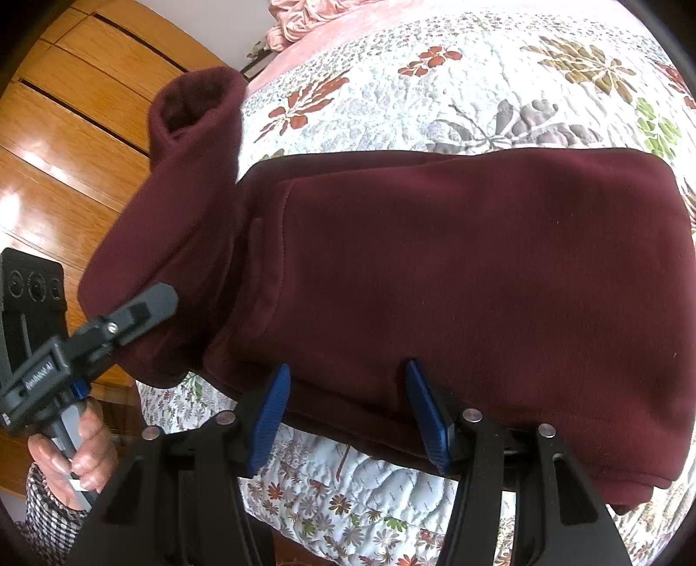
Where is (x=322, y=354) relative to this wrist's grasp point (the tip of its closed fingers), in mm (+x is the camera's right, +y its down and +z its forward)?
(-15, -6, 8)

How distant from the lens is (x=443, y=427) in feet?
0.234

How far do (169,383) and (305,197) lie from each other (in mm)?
155

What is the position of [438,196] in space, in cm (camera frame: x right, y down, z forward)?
(4.3, -4.8, 11.6)

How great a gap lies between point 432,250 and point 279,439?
150 millimetres

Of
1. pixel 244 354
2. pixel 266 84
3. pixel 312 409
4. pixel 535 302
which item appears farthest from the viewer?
pixel 266 84

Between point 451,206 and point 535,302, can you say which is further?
point 451,206

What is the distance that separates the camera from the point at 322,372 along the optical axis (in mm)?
134

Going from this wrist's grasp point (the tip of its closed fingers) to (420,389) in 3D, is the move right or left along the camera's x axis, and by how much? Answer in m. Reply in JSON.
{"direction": "right", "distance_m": 0.026}

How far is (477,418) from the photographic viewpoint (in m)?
0.072

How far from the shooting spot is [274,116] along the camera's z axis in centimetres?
34.6

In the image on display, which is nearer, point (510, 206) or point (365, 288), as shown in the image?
point (510, 206)

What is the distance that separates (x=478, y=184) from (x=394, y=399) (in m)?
0.108

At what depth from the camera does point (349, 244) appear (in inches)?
5.44

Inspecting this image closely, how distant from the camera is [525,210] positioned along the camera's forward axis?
92 mm

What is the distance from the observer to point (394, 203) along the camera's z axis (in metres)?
0.127

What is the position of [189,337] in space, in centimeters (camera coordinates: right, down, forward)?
(-10.1, 2.6, 14.7)

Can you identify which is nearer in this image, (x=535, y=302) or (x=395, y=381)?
(x=535, y=302)

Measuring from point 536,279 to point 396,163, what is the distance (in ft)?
0.345

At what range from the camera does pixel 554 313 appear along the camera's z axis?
0.083m

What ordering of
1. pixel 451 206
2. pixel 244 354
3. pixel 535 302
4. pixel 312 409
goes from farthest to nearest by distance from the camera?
pixel 244 354
pixel 312 409
pixel 451 206
pixel 535 302

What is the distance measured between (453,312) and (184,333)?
149 millimetres

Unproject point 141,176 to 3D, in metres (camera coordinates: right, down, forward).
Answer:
(-1.272, -0.741, 1.144)

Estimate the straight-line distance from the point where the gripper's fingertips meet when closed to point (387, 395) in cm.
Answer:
2.3

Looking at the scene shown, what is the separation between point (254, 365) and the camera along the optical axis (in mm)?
160

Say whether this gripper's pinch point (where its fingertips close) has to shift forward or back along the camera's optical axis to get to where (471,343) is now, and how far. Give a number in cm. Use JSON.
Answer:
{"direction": "back", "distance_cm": 2.7}

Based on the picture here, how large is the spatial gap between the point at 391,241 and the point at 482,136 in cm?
11.4
